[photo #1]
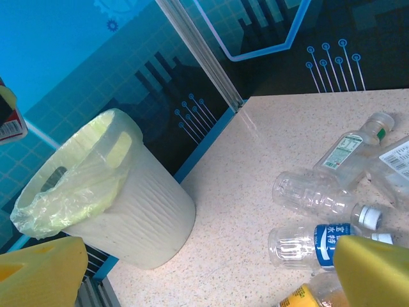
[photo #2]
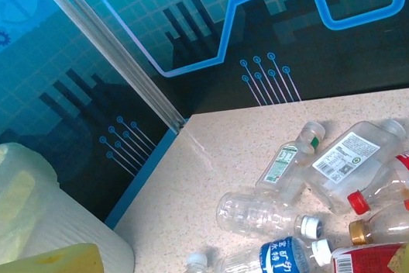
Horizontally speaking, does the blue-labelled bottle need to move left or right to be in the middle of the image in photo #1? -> Left
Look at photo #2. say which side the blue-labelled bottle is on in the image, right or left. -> Right
